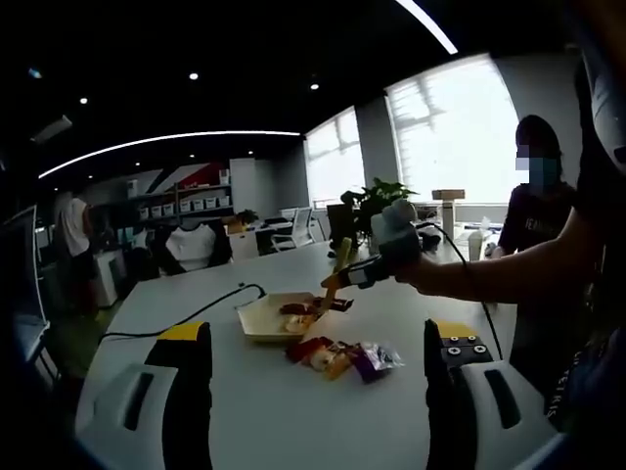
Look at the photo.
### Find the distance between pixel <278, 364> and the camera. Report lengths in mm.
In this image, the depth of pixel <278, 364> is roughly 292mm.

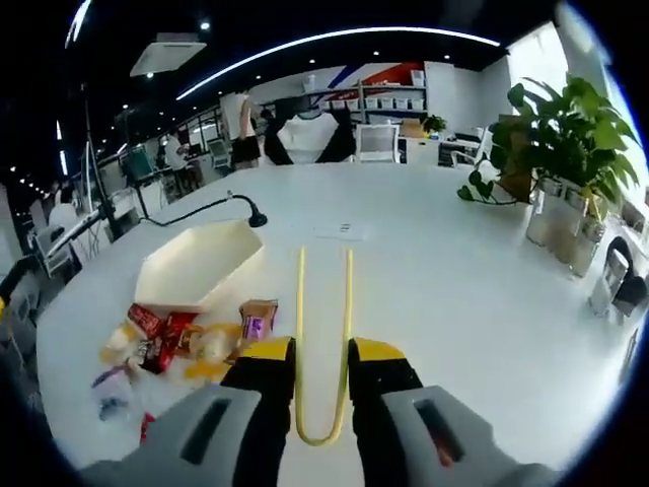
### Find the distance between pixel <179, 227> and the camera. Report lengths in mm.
In this image, the depth of pixel <179, 227> is roughly 444mm.

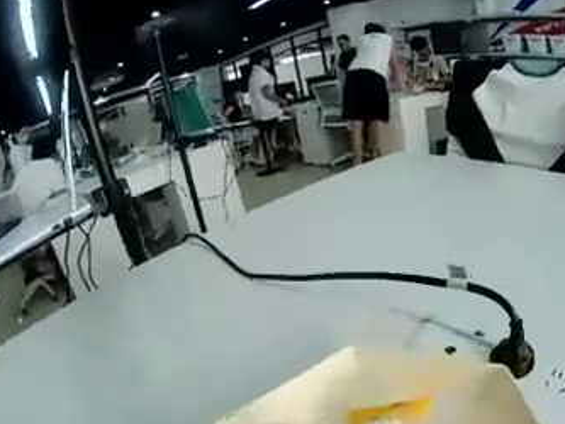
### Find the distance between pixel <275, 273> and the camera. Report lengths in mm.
In this image, the depth of pixel <275, 273> is roughly 431mm.

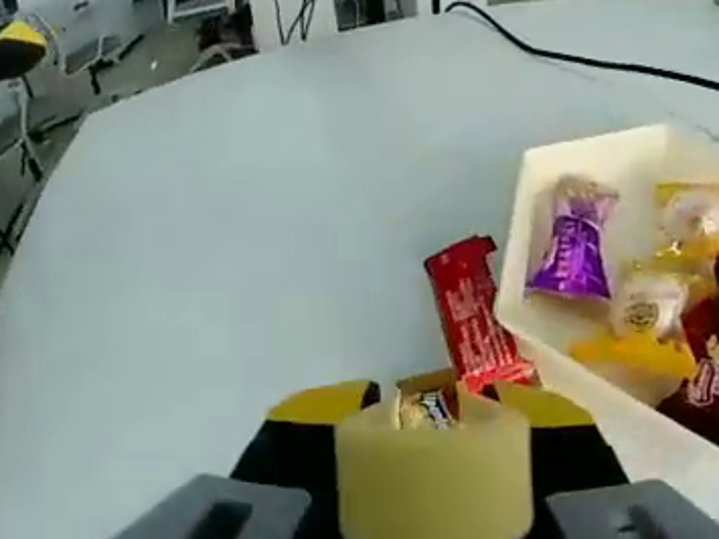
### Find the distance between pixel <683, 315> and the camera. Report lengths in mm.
In this image, the depth of pixel <683, 315> is roughly 130mm.

